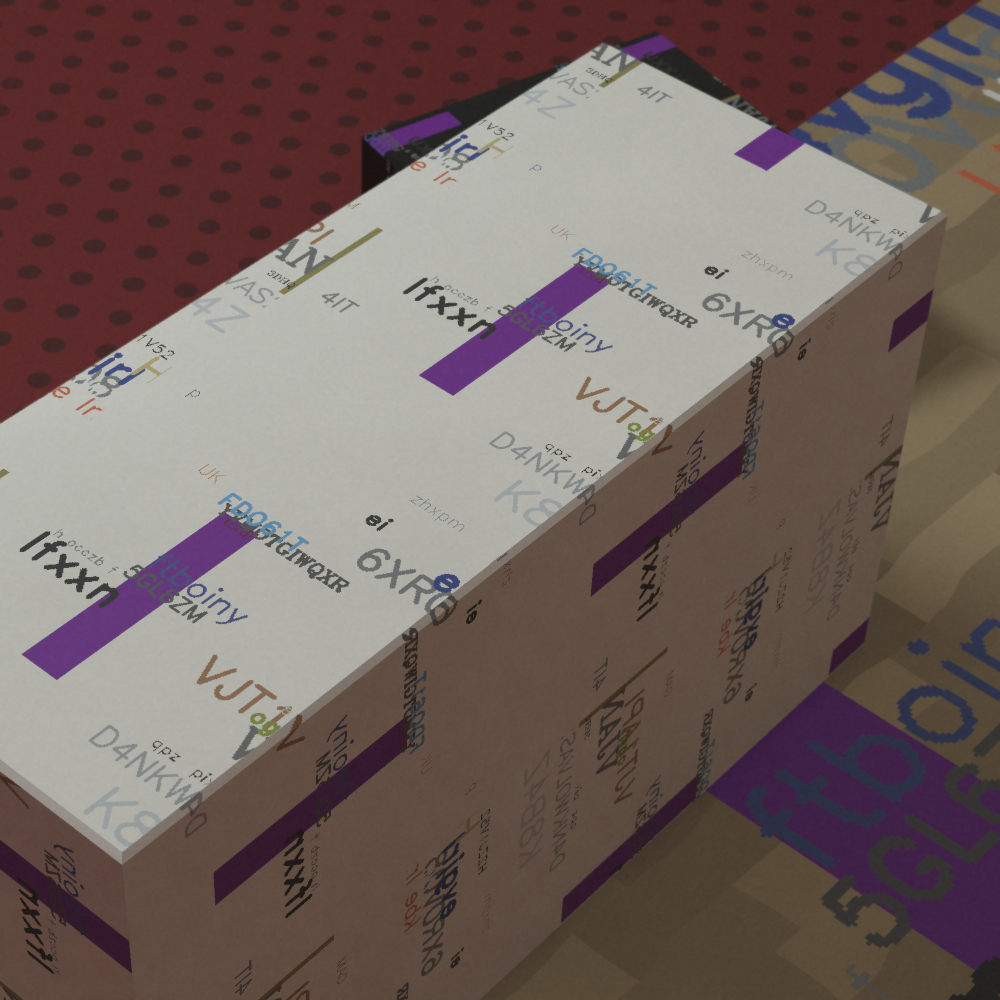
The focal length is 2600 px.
* **the surface at 188,839 range from camera:** 12 inches.
* **farther from viewpoint the surface at 383,648 vs the surface at 713,529:** The surface at 713,529.
* **3D distance between the surface at 188,839 and the surface at 399,357:** 3 inches.
* **range the surface at 713,529 to the surface at 383,648:** 3 inches.
* **more distant of the surface at 23,391 / the surface at 258,540:** The surface at 23,391.
